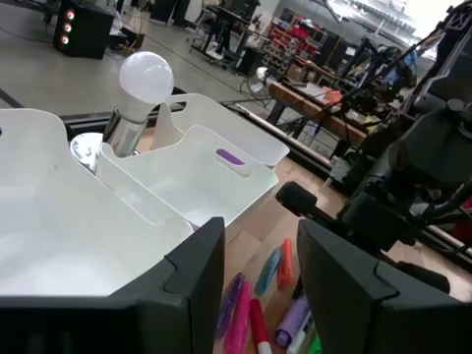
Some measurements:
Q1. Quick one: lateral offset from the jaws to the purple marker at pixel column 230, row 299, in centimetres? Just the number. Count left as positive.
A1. 1.8

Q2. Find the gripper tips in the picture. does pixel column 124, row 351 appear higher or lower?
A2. lower

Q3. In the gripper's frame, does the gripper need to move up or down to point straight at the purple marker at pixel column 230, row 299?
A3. down

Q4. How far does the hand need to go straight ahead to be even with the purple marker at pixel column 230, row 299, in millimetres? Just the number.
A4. 154

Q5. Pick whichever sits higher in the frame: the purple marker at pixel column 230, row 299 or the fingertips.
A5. the fingertips

